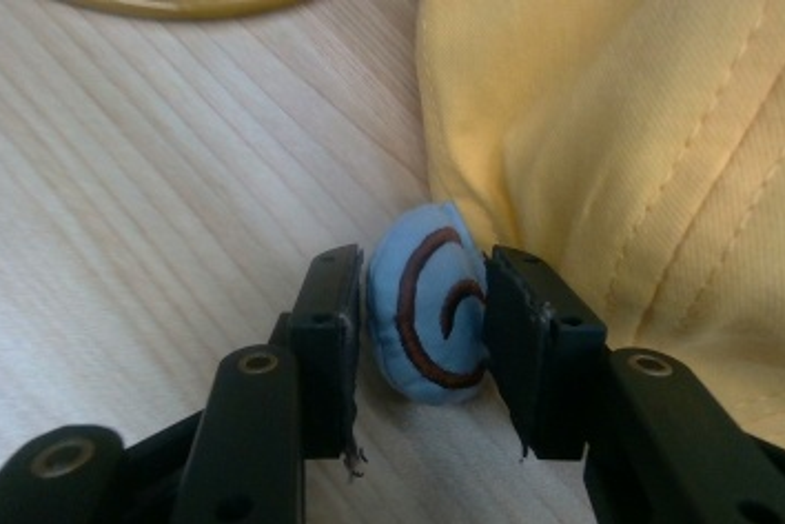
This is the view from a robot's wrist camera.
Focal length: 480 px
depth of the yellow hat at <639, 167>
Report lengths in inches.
3.5 inches.

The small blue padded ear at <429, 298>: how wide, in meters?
0.023 meters.

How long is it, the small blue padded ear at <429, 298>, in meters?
0.043 meters.

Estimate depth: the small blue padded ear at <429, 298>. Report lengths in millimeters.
91 millimeters.

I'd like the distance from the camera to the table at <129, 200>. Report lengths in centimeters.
11.2 centimeters.

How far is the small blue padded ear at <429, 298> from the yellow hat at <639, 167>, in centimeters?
4.6 centimeters.

